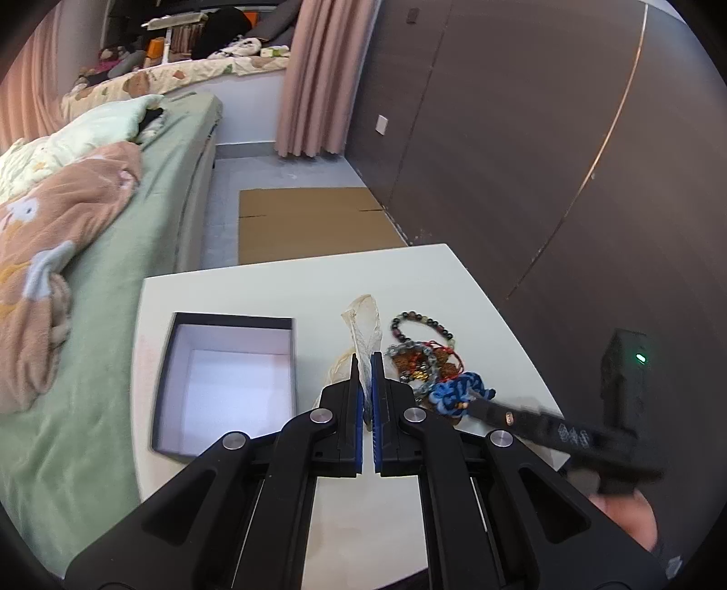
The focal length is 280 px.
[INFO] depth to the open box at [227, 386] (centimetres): 22
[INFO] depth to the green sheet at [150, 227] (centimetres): 35
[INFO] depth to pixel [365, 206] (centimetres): 134
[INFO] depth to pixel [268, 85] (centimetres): 122
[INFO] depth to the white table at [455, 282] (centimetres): 38
